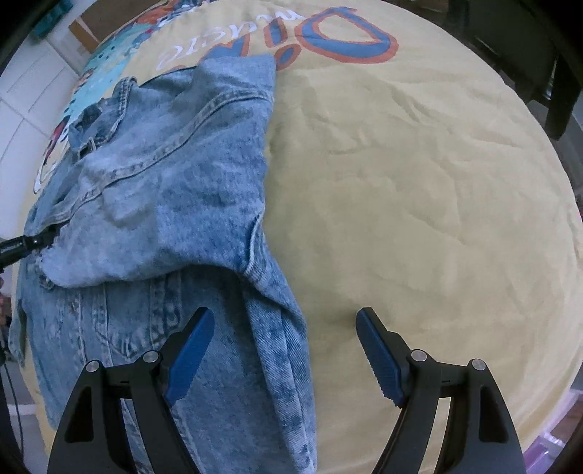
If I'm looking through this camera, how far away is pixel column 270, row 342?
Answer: roughly 4.5 in
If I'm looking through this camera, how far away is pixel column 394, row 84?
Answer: roughly 5.8 in
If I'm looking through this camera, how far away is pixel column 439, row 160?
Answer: roughly 4.9 in
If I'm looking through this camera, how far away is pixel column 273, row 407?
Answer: roughly 4.4 in
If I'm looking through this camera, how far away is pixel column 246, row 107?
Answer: roughly 5.4 in
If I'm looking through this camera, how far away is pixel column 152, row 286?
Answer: roughly 5.6 in
